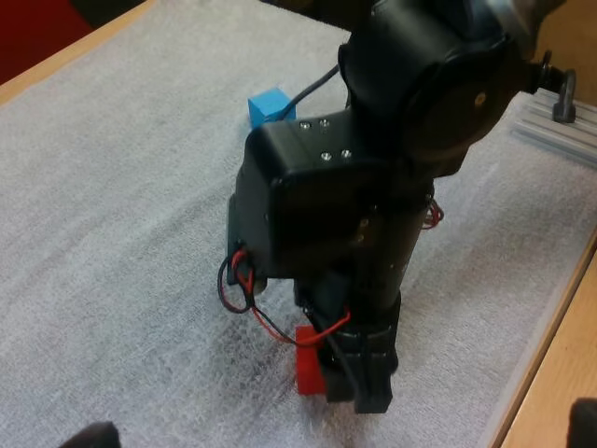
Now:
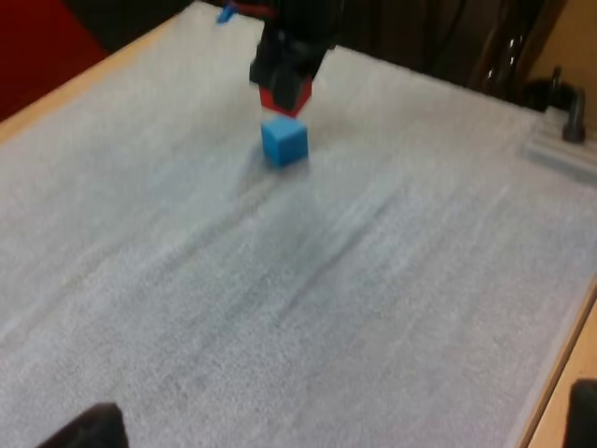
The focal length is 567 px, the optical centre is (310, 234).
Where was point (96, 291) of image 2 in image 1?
[79, 265]
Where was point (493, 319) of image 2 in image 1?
[480, 296]
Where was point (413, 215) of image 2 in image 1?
hidden
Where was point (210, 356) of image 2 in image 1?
[195, 330]
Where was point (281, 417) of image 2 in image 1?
[266, 391]
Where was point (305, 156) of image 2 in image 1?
hidden
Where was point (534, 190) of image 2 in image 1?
[523, 169]
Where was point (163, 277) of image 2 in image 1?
[148, 252]
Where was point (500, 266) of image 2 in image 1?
[488, 244]
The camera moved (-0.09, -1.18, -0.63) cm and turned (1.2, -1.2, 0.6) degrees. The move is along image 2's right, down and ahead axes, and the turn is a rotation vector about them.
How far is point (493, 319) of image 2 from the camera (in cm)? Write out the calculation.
Same point in image 1: (480, 296)
Lens distortion: small
Without the rotation = (480, 296) rotated by (-1.2, 1.2, -0.6) degrees = (494, 307)
Parallax in y = 307 - 319 = -12 px
Pixels from centre = 307 - 234 = 73 px
Depth = (focal length × move down - pixels from centre × move ahead) / parallax = (567 × (-1.18) - 73 × (-0.63)) / (-12) = (-669.06 - (-45.99)) / (-12) = -623.07 / (-12) = 51.9 cm
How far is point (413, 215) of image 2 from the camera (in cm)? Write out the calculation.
Same point in image 1: hidden, so can't triangulate
Depth by eye ≈ 60.0 cm
